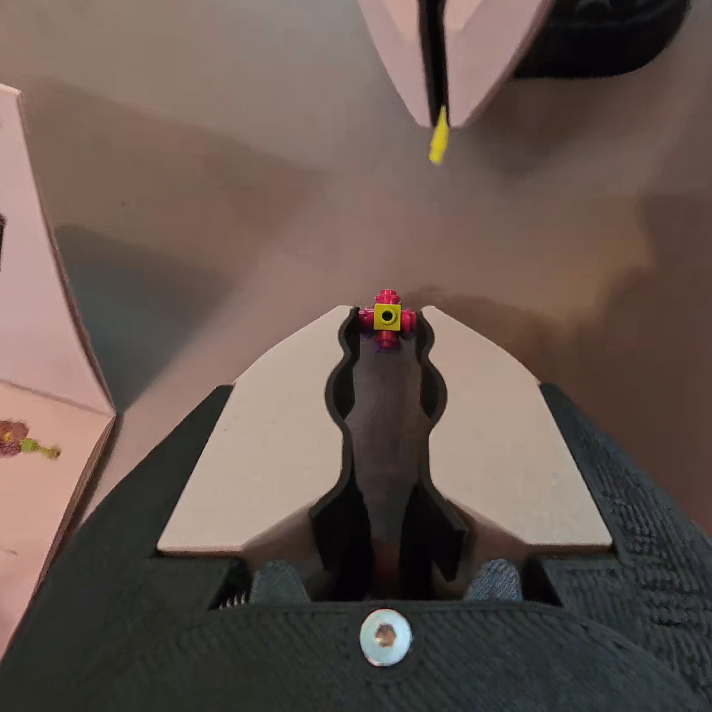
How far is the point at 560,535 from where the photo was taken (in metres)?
0.062

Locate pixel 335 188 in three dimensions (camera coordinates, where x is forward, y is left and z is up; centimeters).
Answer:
(16.9, 0.7, 6.7)

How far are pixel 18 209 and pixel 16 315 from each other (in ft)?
0.123

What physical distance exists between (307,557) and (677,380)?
0.508 feet

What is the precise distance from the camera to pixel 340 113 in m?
0.174

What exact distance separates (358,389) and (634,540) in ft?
0.343

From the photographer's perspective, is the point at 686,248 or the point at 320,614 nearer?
the point at 320,614

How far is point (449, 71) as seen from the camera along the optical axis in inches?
3.72

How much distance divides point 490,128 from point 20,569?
23.1 centimetres

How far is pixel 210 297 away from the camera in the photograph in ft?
0.536

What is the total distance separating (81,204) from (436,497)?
0.571 feet

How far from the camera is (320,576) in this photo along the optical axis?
0.477 feet

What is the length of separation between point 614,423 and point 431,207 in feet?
0.354

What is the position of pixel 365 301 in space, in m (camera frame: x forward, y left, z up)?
(0.161, -0.005, 0.021)

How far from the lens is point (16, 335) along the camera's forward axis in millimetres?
133

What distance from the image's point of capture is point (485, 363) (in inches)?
3.88

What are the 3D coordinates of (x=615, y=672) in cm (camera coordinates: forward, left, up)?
(4.5, -2.9, -3.4)

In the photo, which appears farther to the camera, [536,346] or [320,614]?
[536,346]

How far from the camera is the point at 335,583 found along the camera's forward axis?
0.477 feet

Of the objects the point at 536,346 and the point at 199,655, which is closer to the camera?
the point at 199,655

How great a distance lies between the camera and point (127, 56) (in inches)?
7.09
